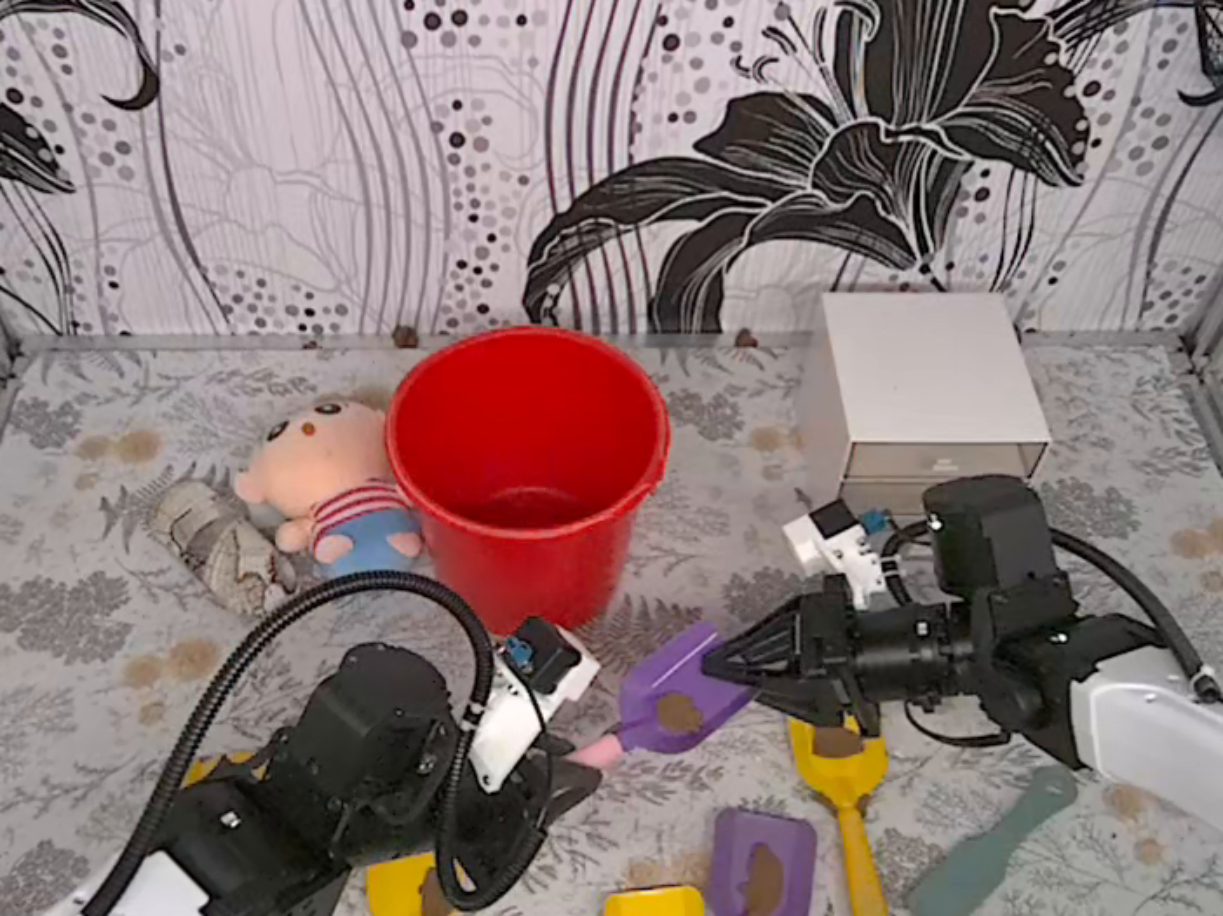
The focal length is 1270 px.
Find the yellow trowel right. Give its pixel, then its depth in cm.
(847, 782), 94.1 cm
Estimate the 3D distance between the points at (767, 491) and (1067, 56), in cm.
43.6
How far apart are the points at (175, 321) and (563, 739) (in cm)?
67.2
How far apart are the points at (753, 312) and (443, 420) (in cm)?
43.1
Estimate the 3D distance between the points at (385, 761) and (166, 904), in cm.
11.9
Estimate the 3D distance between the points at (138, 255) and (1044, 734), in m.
0.893
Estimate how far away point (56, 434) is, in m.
1.164
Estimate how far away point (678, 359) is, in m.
1.217
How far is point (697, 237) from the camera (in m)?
1.188
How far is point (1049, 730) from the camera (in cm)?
66.5
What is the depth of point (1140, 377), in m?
1.213
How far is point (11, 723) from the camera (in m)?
0.979
